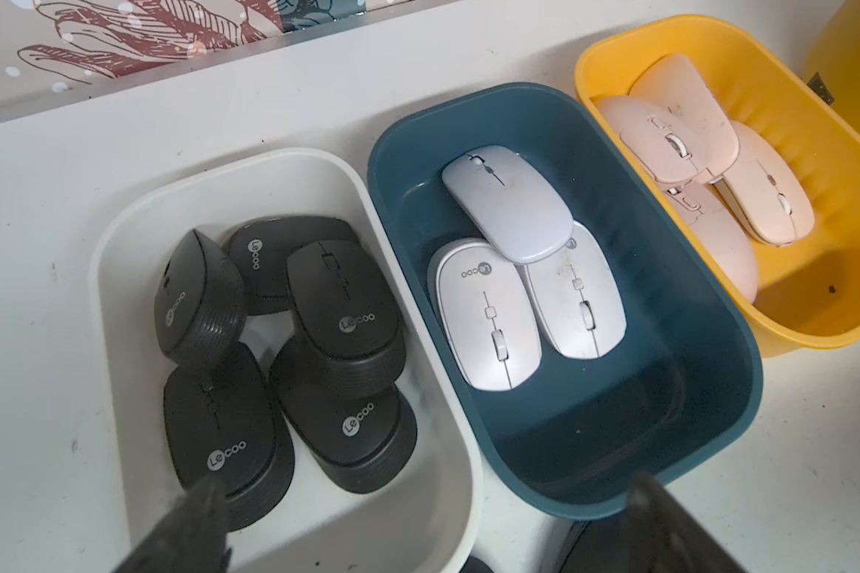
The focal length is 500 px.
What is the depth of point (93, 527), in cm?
27.6
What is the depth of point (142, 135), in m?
0.412
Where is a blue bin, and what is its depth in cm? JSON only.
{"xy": [635, 411], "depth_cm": 31.3}
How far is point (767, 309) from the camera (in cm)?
35.3
